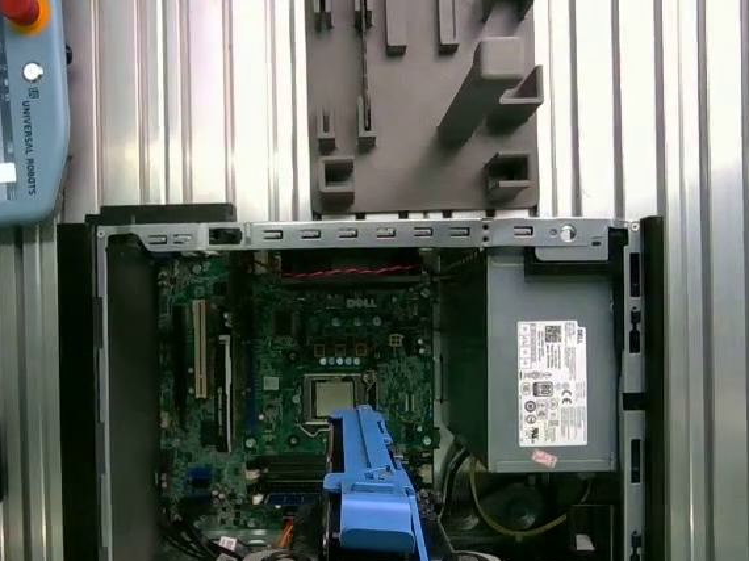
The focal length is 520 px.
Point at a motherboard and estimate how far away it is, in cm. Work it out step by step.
Pixel: (270, 348)
Endpoints: (160, 397), (433, 395)
Size in the image = √((433 - 160)² + (397 - 395)²) = 273 px
Real size ≈ 24.3 cm
Distance = focal length · real size / size in the image = 520 · 24.3 / 273 = 46.3 cm
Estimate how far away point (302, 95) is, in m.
0.474
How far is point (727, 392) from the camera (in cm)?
47.5
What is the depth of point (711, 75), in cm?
47.4
